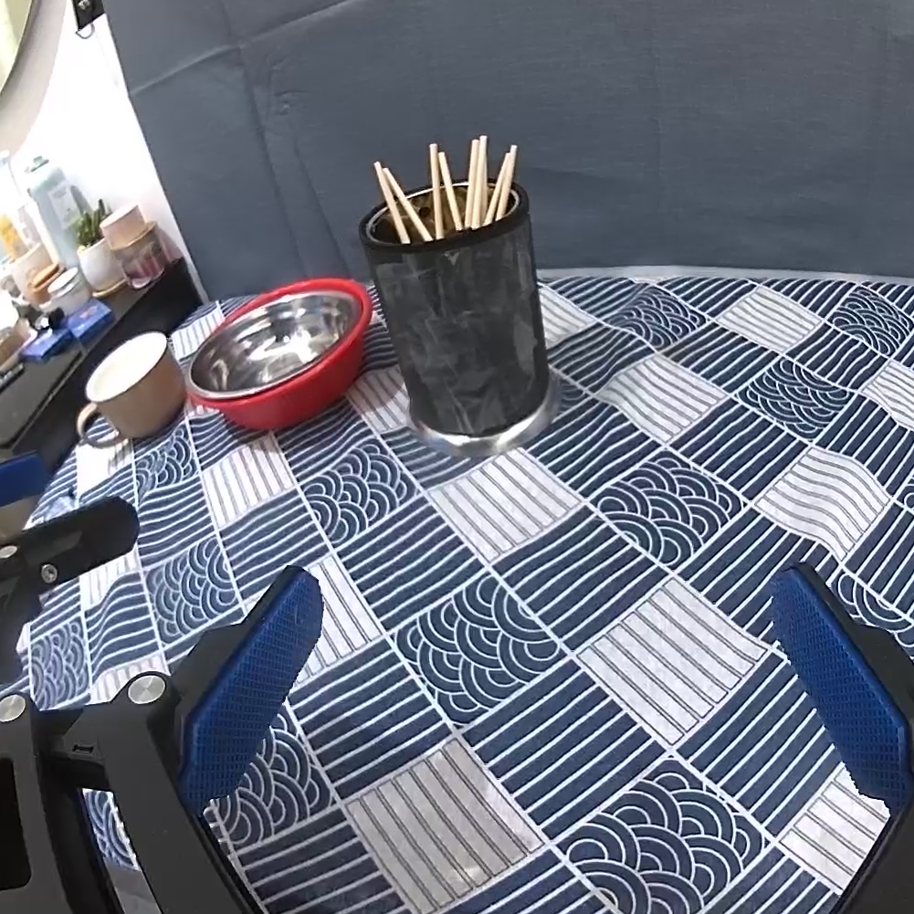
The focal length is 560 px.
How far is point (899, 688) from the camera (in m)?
0.07
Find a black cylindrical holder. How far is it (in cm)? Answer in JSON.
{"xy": [462, 301], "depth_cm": 31.9}
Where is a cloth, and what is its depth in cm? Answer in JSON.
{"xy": [549, 718], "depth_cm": 25.3}
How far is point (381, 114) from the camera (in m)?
0.47
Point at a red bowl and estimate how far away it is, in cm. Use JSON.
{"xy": [295, 401], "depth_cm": 40.1}
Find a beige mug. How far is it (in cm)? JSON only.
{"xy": [138, 388], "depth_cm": 41.2}
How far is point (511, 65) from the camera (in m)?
0.42
